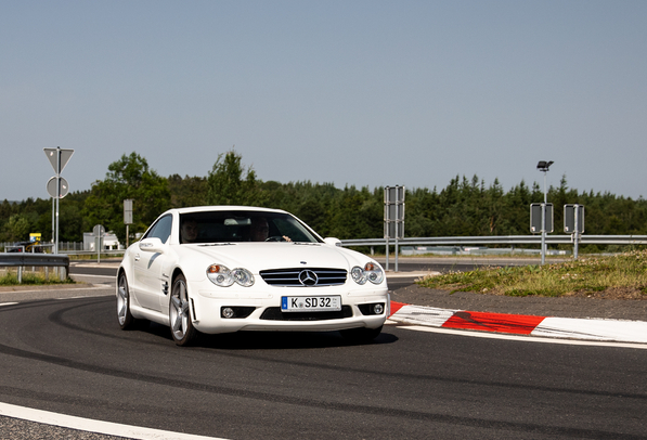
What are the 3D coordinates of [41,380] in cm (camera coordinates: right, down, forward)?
(-208, 119, 581)

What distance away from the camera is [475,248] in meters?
40.4

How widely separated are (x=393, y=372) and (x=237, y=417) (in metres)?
1.91

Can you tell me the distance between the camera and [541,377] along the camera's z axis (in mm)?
5882

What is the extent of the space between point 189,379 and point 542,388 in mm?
2552

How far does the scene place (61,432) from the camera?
13.7ft

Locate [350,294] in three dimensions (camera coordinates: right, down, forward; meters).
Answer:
(0.26, 0.71, 7.50)

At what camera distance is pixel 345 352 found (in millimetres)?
7311

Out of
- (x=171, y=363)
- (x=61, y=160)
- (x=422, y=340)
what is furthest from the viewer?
(x=61, y=160)

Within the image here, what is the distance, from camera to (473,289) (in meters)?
10.9

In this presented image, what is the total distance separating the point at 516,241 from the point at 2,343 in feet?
98.3

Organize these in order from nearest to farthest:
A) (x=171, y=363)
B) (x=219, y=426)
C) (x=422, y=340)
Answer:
(x=219, y=426)
(x=171, y=363)
(x=422, y=340)

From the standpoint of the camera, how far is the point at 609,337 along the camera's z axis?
26.0 feet

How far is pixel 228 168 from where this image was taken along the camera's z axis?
4519 cm

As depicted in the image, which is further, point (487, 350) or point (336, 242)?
point (336, 242)

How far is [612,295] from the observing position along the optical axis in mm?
9040

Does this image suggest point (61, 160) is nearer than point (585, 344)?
No

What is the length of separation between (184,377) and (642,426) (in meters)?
3.25

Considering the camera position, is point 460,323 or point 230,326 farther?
point 460,323

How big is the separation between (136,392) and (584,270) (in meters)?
8.07

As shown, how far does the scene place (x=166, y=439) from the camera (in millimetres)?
4033

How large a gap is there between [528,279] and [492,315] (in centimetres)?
211

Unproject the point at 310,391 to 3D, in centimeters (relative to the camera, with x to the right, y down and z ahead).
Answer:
(-9, 117, 534)
